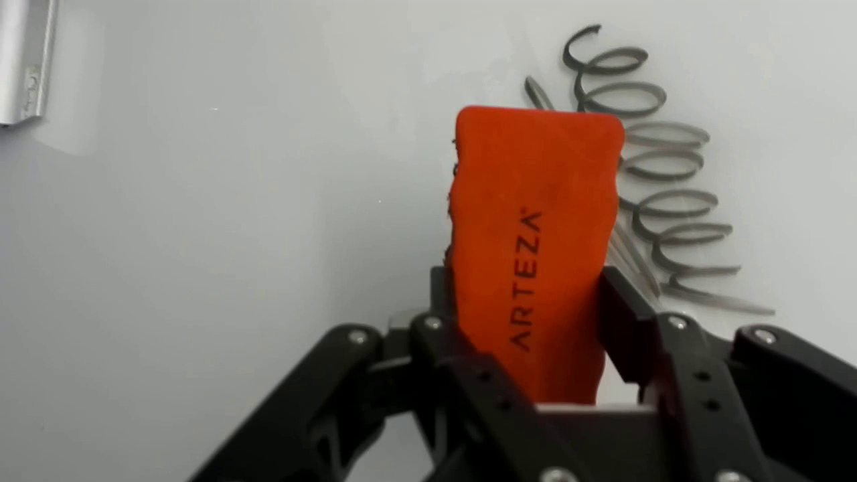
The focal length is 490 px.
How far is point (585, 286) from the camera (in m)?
0.16
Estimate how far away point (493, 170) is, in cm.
15.4
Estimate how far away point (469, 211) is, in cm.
15.6
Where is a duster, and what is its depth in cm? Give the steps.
Location: (535, 168)
Endpoints: (451, 248), (604, 261)
Size in the image = sqrt((604 - 451)**2 + (261 - 248)**2) = 154 px
Actual size ~ 4.9 cm
Distance from the camera = focal length * actual size / size in the image = 490 * 4.9 / 154 = 15.6 cm
